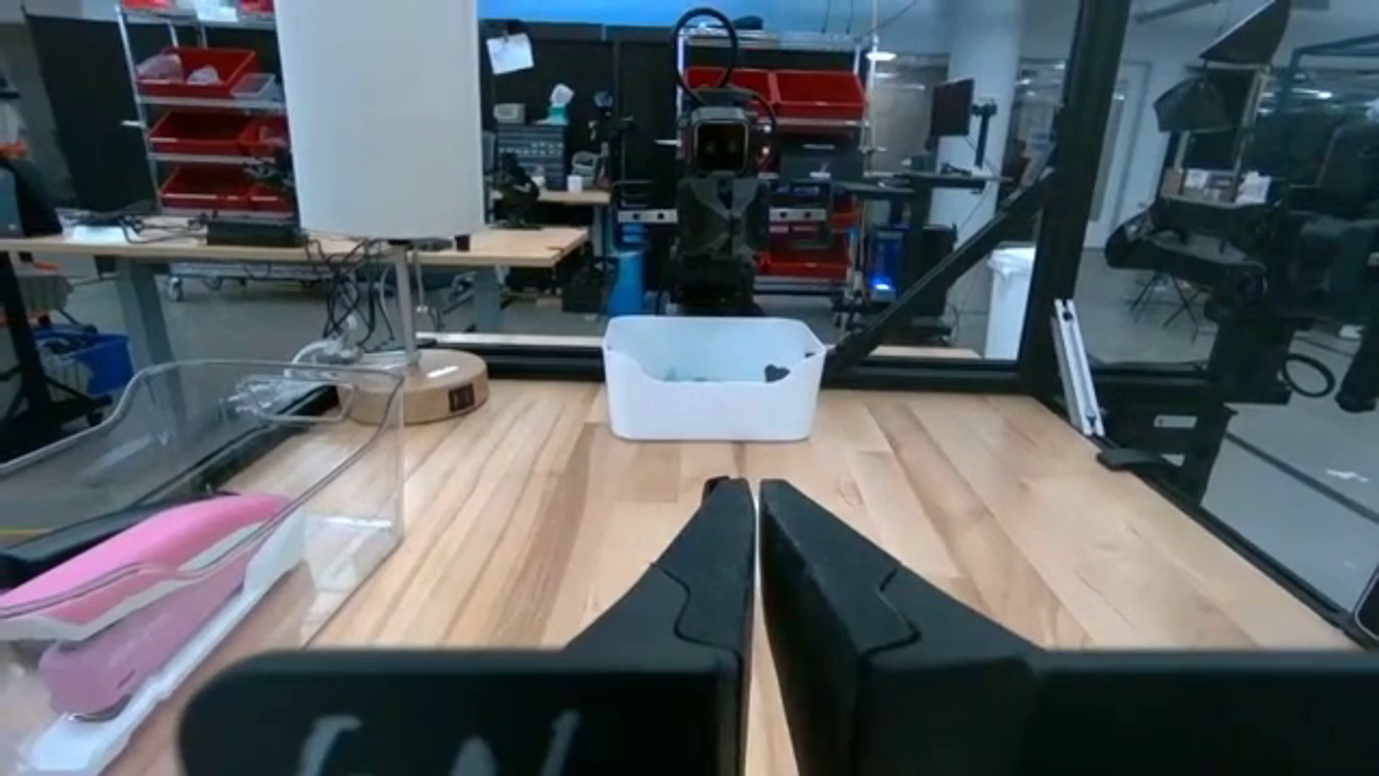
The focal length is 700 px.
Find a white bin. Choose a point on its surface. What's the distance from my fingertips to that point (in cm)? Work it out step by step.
Where the fingertips would meet: at (759, 517), depth ≈ 11.0 cm
White bin: at (692, 391), depth ≈ 60.1 cm
Ahead = object depth − fingertip depth = 60.1 − 11.0 = 49.1 cm
Right of the fingertips ≈ -1.2 cm
Down from the fingertips ≈ -2.2 cm
Straight-line distance = √(ahead² + right² + down²) = √(49.1² + (-1.2)² + (-2.2)²) = 49.2 cm
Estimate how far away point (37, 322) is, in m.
2.70
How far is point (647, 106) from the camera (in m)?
4.68
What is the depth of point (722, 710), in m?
0.04
